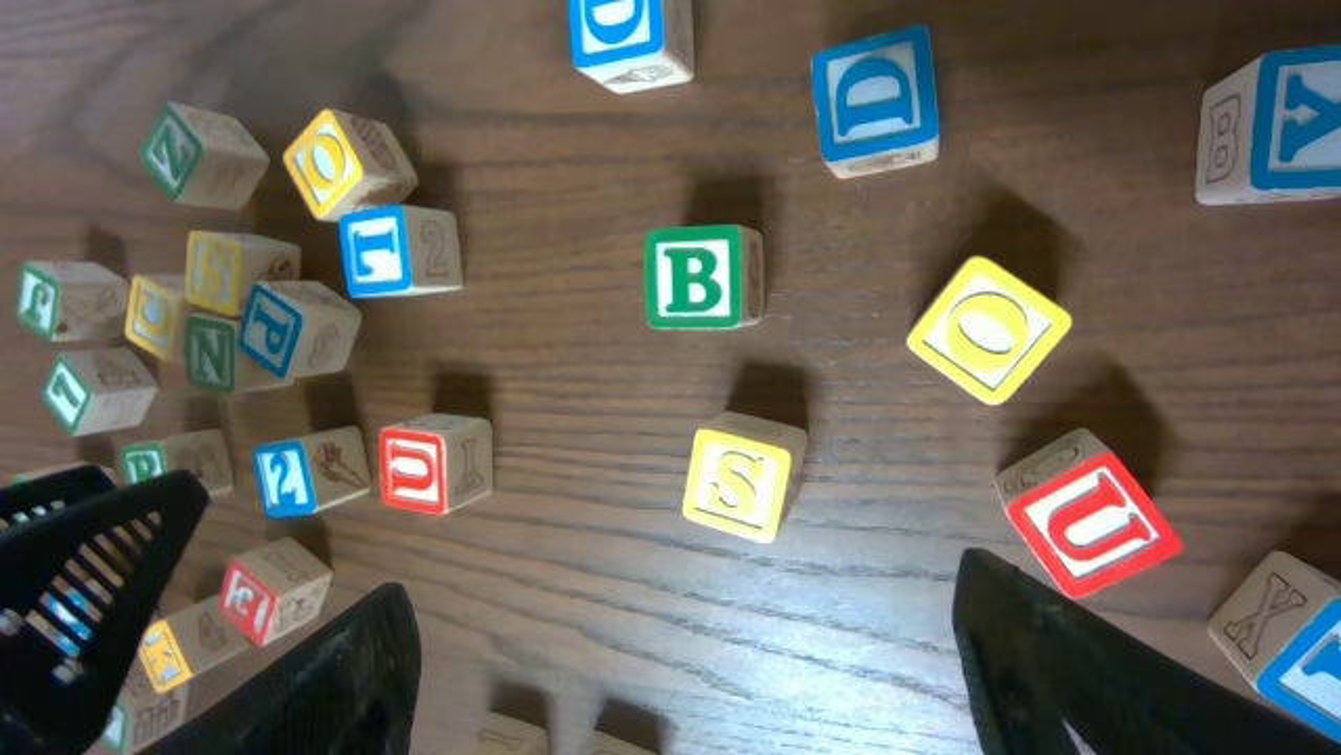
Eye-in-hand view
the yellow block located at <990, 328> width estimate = 3.0 cm
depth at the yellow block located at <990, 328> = 17.5 cm
